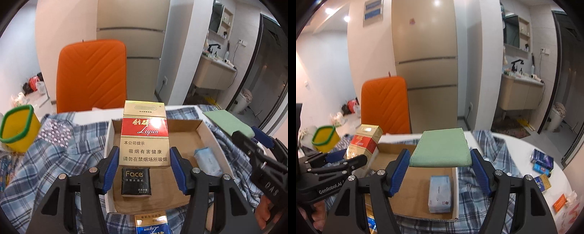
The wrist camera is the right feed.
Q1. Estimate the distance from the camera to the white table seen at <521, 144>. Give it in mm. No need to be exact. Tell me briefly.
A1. Maybe 314 mm.

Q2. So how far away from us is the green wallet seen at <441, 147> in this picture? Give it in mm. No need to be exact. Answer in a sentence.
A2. Its depth is about 127 mm.

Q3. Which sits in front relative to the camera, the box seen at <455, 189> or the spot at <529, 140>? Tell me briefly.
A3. The box seen at <455, 189>, it seems.

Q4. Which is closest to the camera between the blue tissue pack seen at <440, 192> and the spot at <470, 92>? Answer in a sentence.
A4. That's the blue tissue pack seen at <440, 192>.

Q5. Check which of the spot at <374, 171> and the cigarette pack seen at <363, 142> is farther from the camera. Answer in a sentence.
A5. The spot at <374, 171> sits farther back.

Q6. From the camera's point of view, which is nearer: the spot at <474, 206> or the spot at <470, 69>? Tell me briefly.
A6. Going with the spot at <474, 206>.

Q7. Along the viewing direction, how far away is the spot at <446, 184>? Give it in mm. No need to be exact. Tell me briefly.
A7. 200 mm or so.

